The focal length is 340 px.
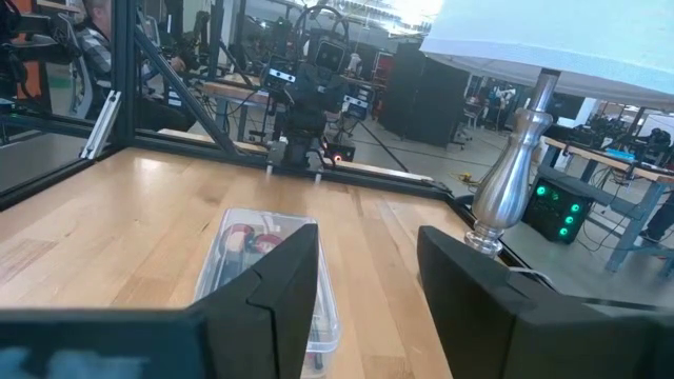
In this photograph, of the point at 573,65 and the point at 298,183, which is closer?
the point at 573,65

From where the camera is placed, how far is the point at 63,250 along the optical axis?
375mm

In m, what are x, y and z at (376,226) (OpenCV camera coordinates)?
(0.069, 0.066, 0.618)

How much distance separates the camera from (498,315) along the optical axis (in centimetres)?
6.2

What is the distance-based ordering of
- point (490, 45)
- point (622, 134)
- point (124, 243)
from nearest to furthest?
1. point (490, 45)
2. point (124, 243)
3. point (622, 134)

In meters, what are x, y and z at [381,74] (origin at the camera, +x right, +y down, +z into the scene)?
(0.482, -1.284, 3.796)

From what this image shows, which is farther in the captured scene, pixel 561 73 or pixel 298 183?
pixel 298 183

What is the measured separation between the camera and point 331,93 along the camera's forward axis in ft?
1.923

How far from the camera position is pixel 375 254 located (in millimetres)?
526

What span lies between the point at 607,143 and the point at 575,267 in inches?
36.70

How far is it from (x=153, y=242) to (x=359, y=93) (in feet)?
1.314

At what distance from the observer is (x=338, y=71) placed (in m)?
0.594

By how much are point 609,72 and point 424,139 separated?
12.551ft

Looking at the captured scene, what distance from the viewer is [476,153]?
4.213 metres

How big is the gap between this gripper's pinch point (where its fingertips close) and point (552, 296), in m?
0.054

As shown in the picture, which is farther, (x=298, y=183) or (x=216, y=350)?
(x=298, y=183)

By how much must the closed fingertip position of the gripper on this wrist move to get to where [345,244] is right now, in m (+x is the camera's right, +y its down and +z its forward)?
(0.001, 0.067, 0.425)

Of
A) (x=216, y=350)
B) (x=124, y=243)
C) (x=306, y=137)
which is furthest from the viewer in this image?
(x=306, y=137)

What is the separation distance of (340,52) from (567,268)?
100.71 inches

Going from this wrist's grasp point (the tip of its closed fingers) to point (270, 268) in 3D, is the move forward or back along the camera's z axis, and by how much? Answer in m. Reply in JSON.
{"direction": "back", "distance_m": 0.033}

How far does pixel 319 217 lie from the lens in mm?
603

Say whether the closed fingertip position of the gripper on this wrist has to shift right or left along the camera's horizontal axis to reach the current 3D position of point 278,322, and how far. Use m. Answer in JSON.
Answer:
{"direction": "left", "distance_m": 0.022}

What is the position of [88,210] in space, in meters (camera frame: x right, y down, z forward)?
(-0.338, 0.027, 0.460)

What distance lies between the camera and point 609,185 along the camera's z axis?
2956 millimetres

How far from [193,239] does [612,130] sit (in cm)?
301.3

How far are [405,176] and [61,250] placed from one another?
27.50 inches

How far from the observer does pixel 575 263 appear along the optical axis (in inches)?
99.23
